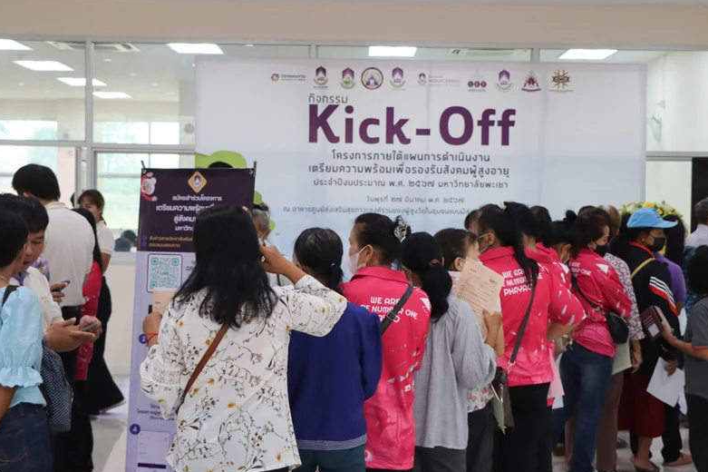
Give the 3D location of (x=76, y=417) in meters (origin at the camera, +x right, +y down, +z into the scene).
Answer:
(-1.45, 0.95, 4.75)

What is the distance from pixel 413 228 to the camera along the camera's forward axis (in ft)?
24.3

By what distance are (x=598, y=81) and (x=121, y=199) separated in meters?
4.42

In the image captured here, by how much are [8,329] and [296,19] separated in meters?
6.08

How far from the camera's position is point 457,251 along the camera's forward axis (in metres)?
3.32

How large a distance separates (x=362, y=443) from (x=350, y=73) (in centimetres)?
496

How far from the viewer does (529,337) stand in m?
3.59

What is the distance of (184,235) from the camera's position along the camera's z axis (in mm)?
3852

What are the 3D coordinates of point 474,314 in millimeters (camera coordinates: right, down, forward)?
(416, 270, 3085)

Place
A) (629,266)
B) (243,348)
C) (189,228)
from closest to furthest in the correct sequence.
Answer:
(243,348) < (189,228) < (629,266)

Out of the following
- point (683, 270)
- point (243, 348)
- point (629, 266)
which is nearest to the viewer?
point (243, 348)

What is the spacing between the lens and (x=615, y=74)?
7.30 m

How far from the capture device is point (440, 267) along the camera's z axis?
9.79 ft

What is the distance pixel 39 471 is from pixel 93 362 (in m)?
4.10

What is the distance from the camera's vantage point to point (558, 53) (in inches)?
322

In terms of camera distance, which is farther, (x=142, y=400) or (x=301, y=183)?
(x=301, y=183)

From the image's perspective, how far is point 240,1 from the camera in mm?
8102

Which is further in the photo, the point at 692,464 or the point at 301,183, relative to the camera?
the point at 301,183

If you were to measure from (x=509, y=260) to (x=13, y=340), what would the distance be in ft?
6.07

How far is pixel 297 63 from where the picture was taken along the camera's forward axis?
23.8 ft

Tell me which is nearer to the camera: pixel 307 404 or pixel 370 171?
pixel 307 404

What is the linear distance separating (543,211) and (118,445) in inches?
128

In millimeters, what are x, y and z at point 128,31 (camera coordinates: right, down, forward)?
(-2030, -1840, 8167)
